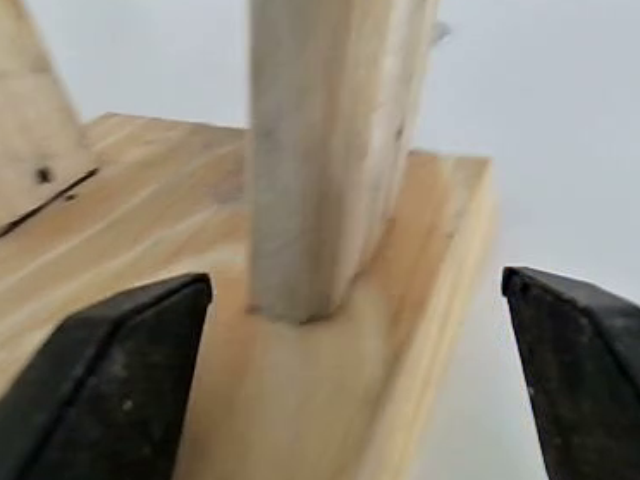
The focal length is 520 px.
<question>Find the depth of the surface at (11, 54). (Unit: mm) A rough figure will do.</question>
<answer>It's about 164 mm away.</answer>
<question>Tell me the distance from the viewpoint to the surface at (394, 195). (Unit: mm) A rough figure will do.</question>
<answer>I'd estimate 136 mm.</answer>
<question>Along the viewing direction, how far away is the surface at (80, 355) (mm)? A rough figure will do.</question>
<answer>I'd say 67 mm.</answer>
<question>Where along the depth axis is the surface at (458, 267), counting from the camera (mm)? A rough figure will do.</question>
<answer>Looks like 125 mm.</answer>
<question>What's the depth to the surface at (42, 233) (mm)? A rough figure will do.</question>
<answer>That's 173 mm.</answer>
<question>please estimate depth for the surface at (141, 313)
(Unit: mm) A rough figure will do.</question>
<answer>78 mm or so.</answer>
